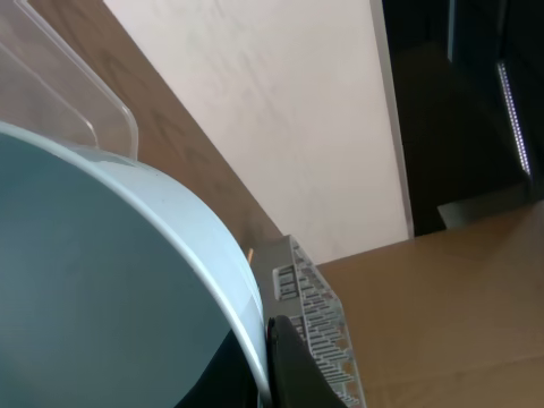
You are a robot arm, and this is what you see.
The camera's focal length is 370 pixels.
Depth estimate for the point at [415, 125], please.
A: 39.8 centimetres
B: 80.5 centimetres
B
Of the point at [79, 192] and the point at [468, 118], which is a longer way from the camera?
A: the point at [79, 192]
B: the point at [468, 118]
B
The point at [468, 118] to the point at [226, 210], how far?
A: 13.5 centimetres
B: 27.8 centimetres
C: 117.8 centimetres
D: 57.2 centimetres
D
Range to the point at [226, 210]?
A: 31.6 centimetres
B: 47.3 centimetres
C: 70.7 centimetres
C
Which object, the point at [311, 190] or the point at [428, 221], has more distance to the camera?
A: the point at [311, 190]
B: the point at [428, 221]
B
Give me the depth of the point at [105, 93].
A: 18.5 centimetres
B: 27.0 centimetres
B
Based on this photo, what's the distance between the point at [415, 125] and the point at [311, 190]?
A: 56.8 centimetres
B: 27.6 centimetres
B
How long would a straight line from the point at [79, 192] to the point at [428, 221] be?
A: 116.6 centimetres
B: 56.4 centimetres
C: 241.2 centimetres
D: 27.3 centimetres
A
